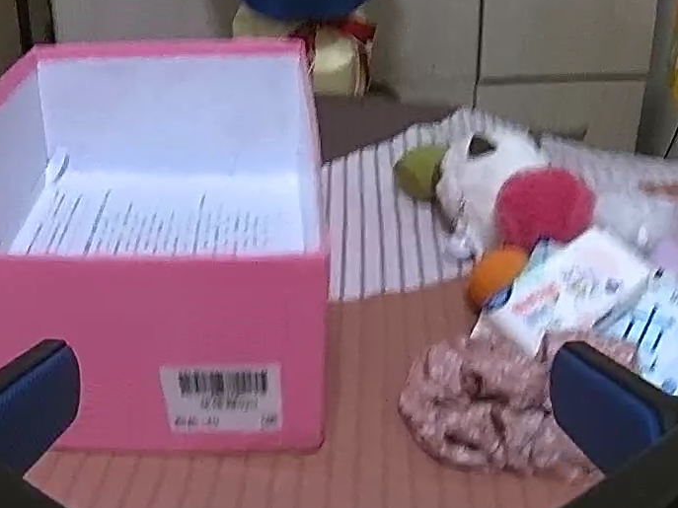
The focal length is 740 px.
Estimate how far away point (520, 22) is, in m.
1.204
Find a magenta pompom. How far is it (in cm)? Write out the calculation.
Pixel: (548, 201)
Opposite edges: (494, 217), (594, 197)
Apparent size = √((594 - 494)² + (217 - 197)²) = 102 px
Actual size ≈ 6.0 cm
Depth = focal length · actual size / apparent size = 740 · 6.0 / 102 = 43.5 cm
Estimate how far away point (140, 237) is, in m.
0.486
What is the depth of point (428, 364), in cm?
35.2
